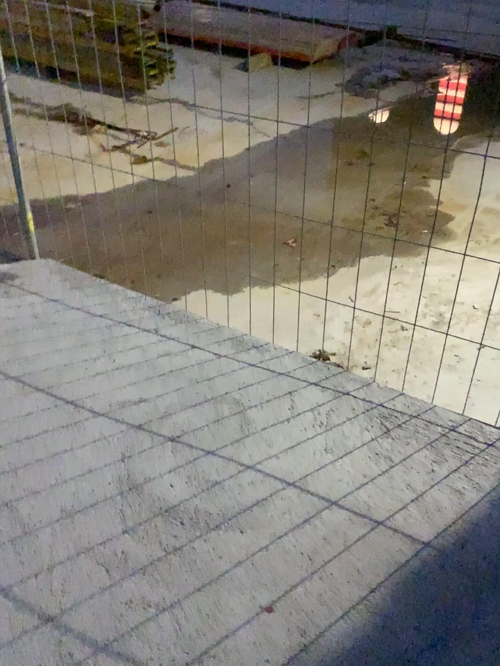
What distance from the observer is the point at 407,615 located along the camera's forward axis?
1478 millimetres

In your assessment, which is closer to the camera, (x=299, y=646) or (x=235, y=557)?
(x=299, y=646)

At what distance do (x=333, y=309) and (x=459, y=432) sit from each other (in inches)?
46.2

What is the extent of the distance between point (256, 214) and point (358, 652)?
9.79ft

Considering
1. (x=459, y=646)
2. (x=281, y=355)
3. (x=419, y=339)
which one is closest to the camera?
(x=459, y=646)

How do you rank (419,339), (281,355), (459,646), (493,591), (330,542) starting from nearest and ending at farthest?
(459,646), (493,591), (330,542), (281,355), (419,339)

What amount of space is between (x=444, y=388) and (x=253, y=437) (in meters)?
0.97

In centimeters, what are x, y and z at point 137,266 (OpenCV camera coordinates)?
(-60, -36, 348)

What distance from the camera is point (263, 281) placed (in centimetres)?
332

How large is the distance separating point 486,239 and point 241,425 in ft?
7.34

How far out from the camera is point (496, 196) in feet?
13.6

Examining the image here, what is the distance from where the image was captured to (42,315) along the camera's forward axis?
105 inches

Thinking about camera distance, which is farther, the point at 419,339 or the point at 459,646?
the point at 419,339

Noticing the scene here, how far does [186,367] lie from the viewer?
2.33 meters

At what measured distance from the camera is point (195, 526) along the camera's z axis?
67.8 inches

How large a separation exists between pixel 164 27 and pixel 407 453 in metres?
1.52

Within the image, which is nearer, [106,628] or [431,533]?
[106,628]

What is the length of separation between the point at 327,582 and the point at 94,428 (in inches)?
35.3

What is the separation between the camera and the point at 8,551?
168cm

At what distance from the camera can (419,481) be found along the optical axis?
183 cm

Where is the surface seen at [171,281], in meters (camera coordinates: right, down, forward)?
(-0.41, -0.26, 3.35)

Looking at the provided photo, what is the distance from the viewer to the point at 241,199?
421 cm

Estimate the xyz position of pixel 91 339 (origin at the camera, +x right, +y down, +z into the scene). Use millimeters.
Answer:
(-611, 28, 2502)
